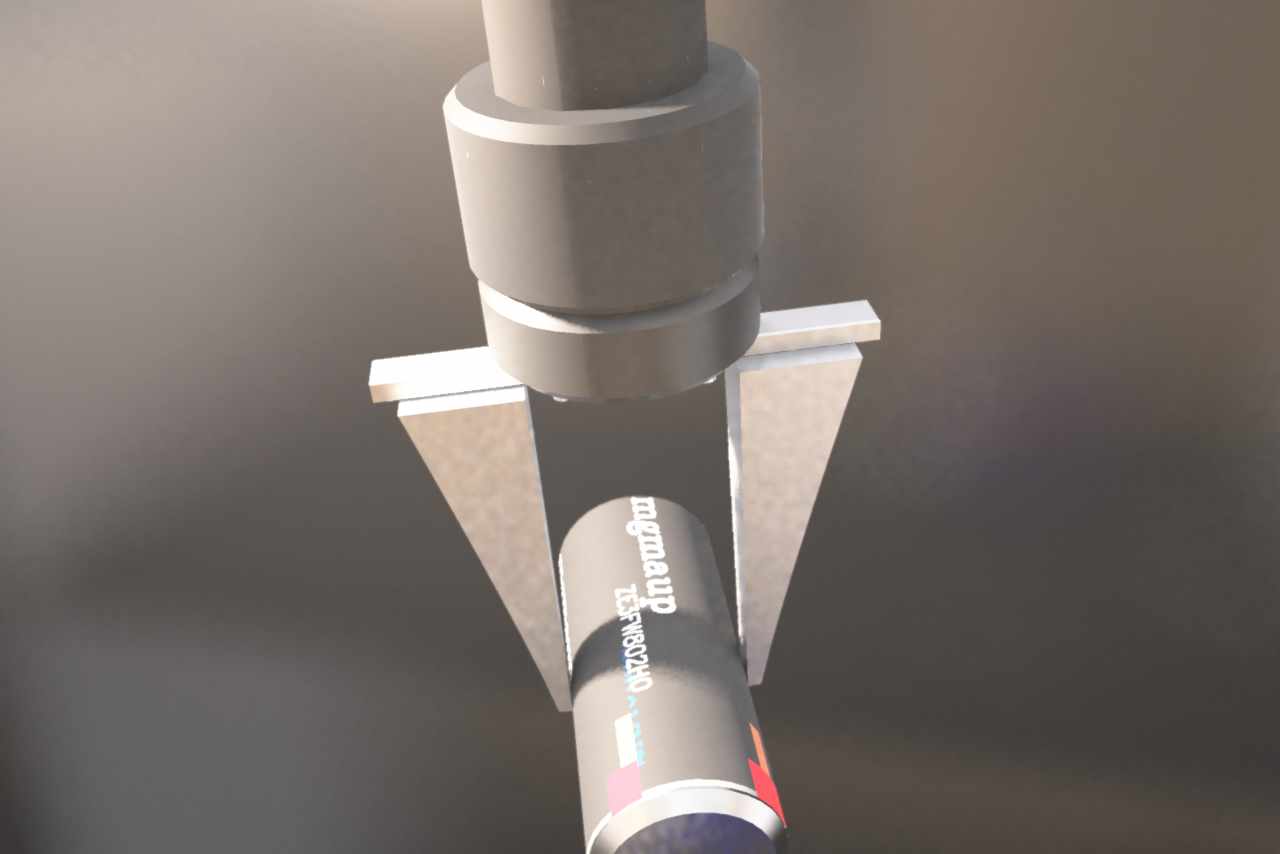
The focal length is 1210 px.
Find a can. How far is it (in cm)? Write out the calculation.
Pixel: (661, 690)
Opposite edges: (571, 687), (744, 671)
Size in the image = sqrt((744 - 571)^2 + (687 - 671)^2) = 174 px
Physical size ≈ 5.0 cm
Depth = focal length * physical size / size in the image = 1210 * 5.0 / 174 = 34.8 cm
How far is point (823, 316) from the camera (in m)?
0.307
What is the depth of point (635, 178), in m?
0.245
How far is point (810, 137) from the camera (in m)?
0.497
